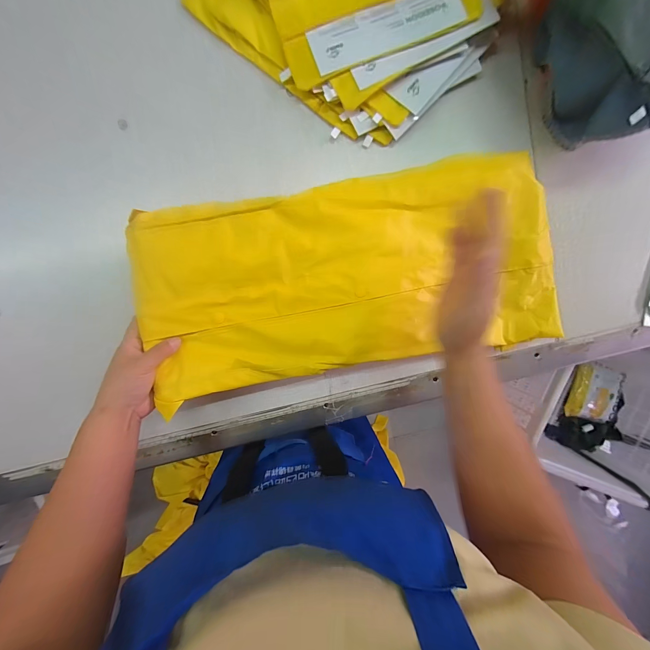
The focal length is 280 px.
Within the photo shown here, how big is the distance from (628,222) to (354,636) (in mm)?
699

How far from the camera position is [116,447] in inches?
11.98

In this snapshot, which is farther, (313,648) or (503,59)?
(503,59)

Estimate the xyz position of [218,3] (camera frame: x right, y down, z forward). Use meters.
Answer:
(-0.148, -0.445, 0.386)

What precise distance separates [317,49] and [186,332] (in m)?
0.42

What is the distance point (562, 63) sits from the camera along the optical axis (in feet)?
1.24

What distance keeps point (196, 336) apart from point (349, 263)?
0.709 feet

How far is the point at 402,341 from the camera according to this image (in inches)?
14.48

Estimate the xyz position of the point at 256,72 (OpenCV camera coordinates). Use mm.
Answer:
(-98, -364, 401)

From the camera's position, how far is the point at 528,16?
0.42 meters

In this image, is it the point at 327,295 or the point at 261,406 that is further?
the point at 261,406

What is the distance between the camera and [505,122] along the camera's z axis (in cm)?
44.1

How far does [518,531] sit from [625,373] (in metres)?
1.83

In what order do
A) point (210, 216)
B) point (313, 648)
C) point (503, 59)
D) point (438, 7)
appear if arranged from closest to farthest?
point (313, 648)
point (210, 216)
point (438, 7)
point (503, 59)

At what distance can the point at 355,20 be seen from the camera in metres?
0.38

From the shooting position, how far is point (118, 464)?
11.83 inches

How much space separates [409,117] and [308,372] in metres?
0.39

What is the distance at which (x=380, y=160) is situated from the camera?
429 mm

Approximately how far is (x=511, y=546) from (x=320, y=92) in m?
0.59

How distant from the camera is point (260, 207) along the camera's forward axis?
34.3 cm

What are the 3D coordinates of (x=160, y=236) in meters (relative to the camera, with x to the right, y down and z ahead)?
(-0.195, -0.105, 0.331)

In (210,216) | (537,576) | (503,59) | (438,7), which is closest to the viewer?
(537,576)

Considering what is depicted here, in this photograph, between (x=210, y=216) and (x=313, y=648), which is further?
(x=210, y=216)
